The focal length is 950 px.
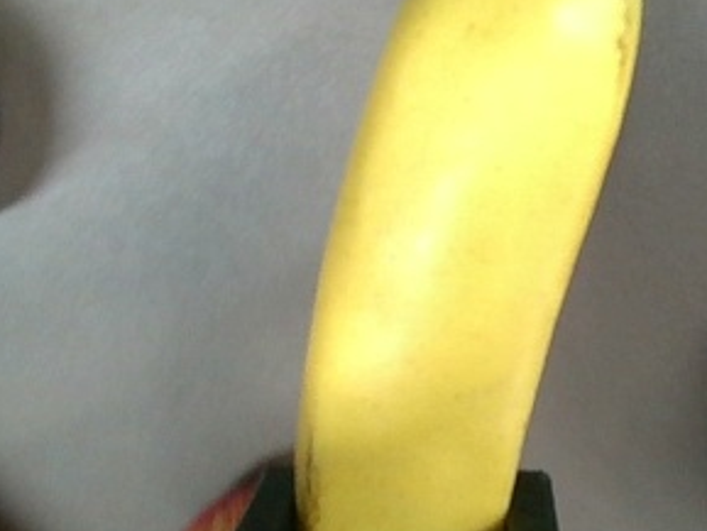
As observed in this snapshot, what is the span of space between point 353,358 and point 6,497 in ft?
0.60

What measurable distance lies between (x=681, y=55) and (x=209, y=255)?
135 millimetres

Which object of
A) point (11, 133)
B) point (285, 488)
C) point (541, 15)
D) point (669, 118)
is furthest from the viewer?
point (11, 133)

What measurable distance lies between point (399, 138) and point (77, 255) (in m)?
0.15

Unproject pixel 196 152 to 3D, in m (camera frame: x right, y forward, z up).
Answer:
(-0.040, 0.253, 0.030)

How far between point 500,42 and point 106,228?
6.43 inches

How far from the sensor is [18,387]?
275 millimetres

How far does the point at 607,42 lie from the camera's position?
0.405 feet

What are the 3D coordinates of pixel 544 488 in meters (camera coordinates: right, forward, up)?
(0.031, 0.155, -0.036)

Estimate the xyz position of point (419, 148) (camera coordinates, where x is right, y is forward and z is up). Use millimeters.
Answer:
(9, 130, 16)

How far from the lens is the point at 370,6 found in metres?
0.24

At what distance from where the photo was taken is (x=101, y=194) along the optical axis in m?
0.26

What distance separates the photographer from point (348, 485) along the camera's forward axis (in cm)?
14.2

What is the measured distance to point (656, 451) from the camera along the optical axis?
0.853 feet

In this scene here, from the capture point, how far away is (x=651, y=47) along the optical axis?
0.23 meters

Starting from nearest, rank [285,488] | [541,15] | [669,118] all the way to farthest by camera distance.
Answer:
[541,15]
[285,488]
[669,118]

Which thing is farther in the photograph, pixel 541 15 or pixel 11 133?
pixel 11 133

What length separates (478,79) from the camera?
0.12 meters

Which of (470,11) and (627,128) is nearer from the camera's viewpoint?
(470,11)

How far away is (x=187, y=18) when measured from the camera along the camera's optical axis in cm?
24.5

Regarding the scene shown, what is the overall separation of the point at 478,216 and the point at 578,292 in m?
0.13

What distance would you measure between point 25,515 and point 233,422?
6.6 cm

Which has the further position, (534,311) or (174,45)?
(174,45)
